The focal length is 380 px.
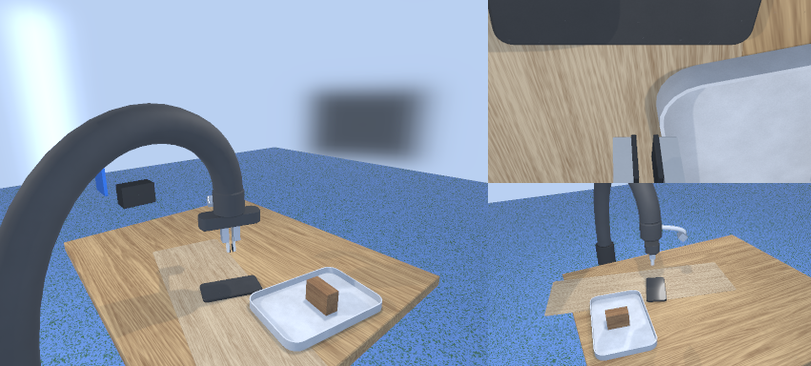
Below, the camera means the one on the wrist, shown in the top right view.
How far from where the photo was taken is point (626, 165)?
0.109 meters

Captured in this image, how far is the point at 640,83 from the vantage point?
9.66 inches

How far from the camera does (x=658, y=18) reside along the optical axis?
0.207 m

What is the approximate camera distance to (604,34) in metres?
0.210

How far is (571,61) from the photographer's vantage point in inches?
8.99

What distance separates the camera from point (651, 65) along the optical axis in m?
0.237
